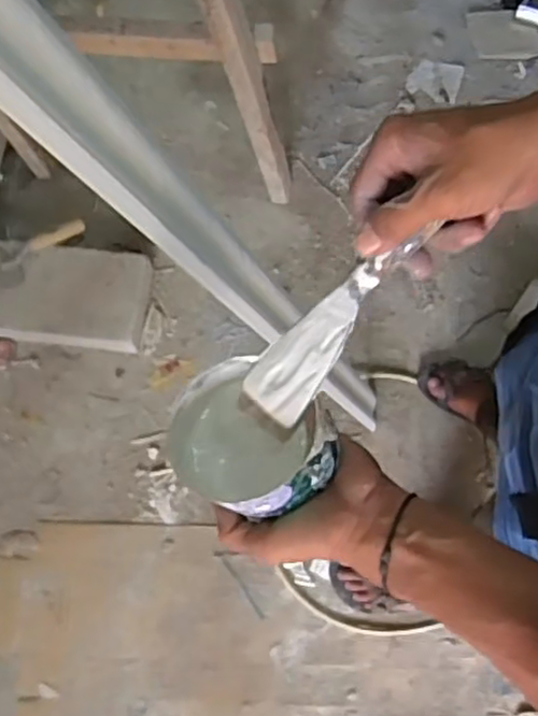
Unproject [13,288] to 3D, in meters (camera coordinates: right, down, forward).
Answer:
(-0.540, -0.148, 1.540)

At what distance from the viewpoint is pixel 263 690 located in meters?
1.352

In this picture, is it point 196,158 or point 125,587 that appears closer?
point 125,587

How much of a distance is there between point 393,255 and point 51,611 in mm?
1213

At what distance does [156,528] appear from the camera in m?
1.472

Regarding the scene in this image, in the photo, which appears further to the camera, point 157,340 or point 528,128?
point 157,340

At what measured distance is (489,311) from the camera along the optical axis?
1.504 meters

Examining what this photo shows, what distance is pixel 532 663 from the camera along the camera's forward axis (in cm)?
42.6

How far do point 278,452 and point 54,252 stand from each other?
122.9 centimetres

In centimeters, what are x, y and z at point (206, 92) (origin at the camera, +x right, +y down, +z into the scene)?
(-15.9, -66.9, 179.5)

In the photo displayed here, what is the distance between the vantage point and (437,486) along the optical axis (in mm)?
1454

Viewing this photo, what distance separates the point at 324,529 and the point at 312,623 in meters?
0.968

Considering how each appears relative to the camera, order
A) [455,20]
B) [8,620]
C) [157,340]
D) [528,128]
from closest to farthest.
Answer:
[528,128] < [8,620] < [157,340] < [455,20]

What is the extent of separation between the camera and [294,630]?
1385mm

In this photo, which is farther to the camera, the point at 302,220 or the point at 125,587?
the point at 302,220

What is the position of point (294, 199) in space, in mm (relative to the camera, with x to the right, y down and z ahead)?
(58, -365, 1643)

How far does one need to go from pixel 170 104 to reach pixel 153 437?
0.840 m

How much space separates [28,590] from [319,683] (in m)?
0.578

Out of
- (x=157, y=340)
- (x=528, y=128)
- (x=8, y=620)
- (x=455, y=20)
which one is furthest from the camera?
(x=455, y=20)

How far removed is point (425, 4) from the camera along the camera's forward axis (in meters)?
1.801

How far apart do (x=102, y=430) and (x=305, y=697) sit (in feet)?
2.116

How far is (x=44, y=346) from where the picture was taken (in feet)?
5.157

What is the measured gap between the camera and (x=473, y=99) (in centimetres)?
180.2
